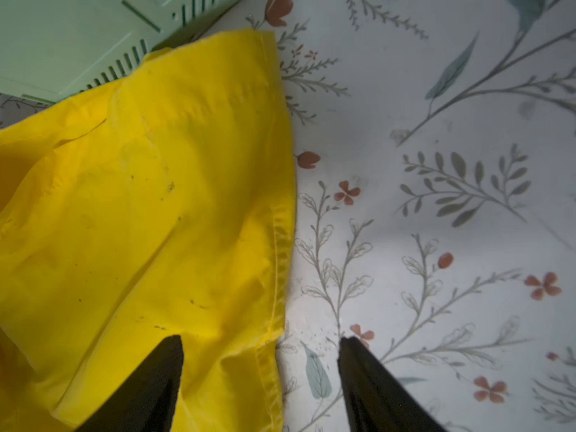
The lateral and vertical move bringing the gripper in line with the yellow cloth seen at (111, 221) is 11.2 cm to the left and 0.3 cm up.
The forward distance from the fingertips along the gripper's pointing direction to the yellow cloth is 9.2 cm.
